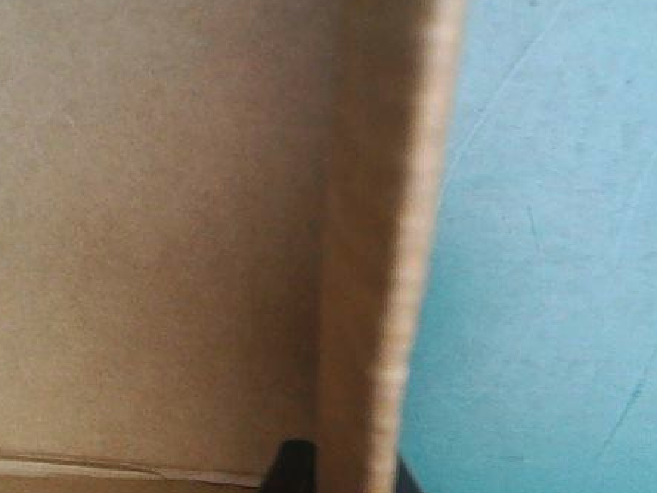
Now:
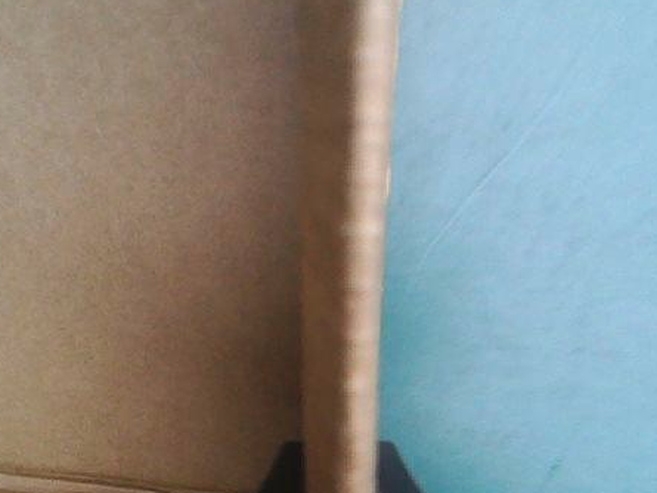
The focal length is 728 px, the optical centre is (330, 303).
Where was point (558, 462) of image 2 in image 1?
[639, 387]
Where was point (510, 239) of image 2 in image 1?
[556, 130]
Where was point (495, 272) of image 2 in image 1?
[541, 172]
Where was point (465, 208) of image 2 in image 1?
[498, 99]
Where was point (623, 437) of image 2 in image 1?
out of view
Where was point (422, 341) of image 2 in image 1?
[463, 265]
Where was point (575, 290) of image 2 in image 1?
[641, 181]
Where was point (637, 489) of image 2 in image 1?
out of view
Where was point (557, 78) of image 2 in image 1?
out of view
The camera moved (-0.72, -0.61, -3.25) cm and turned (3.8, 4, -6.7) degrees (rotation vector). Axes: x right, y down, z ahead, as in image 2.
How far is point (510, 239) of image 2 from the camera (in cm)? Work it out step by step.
Same point in image 1: (556, 130)
Lens distortion: small
Corrected for the turn = (556, 130) rotated by (-3.8, -4, 6.7) degrees = (514, 207)
Parallax in y = 207 - 239 = -32 px
Pixels from centre = 207 - 303 = -96 px
Depth = (focal length * move down - pixels from centre * move ahead) / parallax = (728 * (-0.61) - (-96) * (-3.25)) / (-32) = (-444.08 - 312) / (-32) = -756.08 / (-32) = 23.6 cm
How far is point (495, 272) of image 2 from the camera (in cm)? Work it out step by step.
Same point in image 1: (541, 172)
Lens distortion: small
Corrected for the turn = (541, 172) rotated by (-3.8, -4, 6.7) degrees = (496, 245)
Parallax in y = 245 - 272 = -27 px
Pixels from centre = 245 - 303 = -58 px
Depth = (focal length * move down - pixels from centre * move ahead) / parallax = (728 * (-0.61) - (-58) * (-3.25)) / (-27) = (-444.08 - 188.5) / (-27) = -632.58 / (-27) = 23.4 cm
